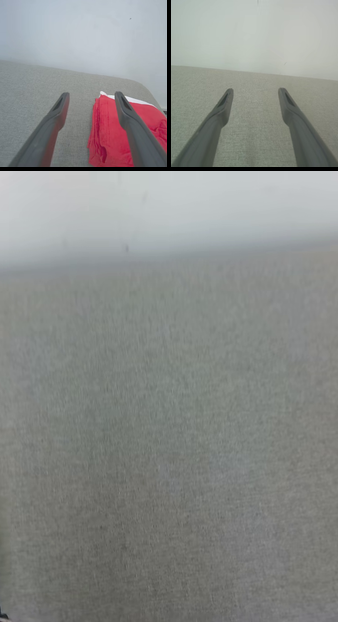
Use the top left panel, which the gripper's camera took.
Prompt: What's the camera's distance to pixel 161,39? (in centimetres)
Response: 49.5

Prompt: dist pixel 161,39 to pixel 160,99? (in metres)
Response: 0.389

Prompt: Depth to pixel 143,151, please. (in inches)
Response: 2.2

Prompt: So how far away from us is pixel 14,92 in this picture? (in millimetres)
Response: 291

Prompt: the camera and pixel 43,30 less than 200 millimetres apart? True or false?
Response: False

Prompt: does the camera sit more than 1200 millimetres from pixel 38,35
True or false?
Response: False

